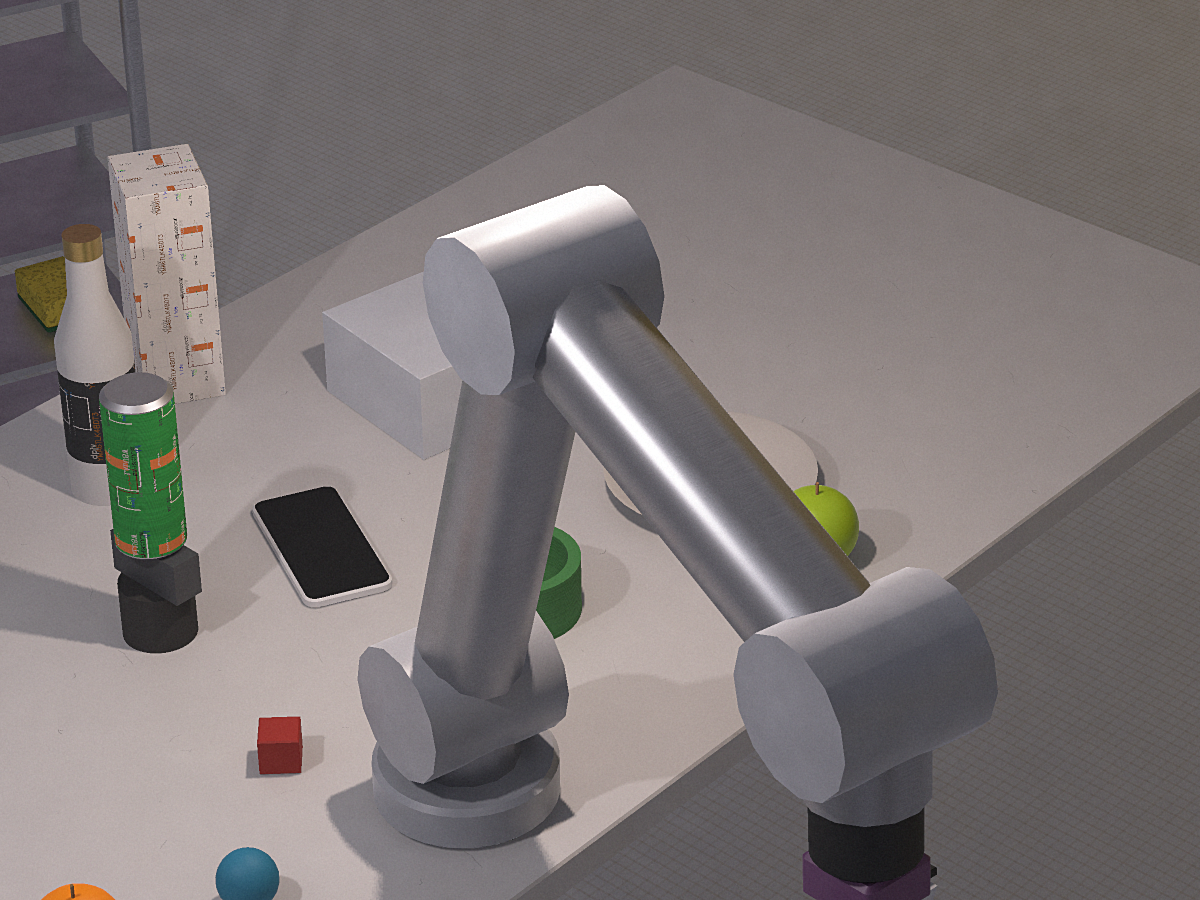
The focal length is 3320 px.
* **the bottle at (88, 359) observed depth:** 2.56 m.
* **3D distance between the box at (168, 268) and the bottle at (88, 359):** 0.16 m.
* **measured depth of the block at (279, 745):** 2.33 m.
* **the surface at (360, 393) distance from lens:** 2.73 m.
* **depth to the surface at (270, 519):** 2.60 m.
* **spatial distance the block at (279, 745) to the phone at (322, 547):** 0.27 m.
